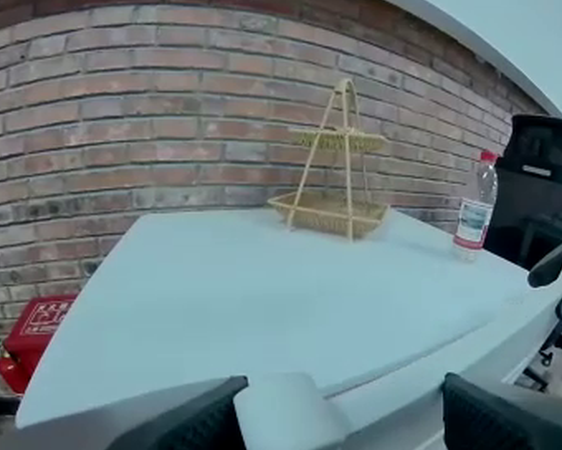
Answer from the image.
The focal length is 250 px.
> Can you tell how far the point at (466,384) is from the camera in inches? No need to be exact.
2 in
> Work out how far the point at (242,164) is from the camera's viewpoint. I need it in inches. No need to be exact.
27 in
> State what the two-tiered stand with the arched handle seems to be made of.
It seems to be made of woven wicker or bamboo.
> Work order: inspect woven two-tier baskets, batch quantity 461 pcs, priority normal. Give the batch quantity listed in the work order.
461 pcs
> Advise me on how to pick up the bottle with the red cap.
Grip it gently around the middle so the thin plastic doesn't get crushed.
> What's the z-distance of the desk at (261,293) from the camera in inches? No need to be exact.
12 in
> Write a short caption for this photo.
White table against a brick wall
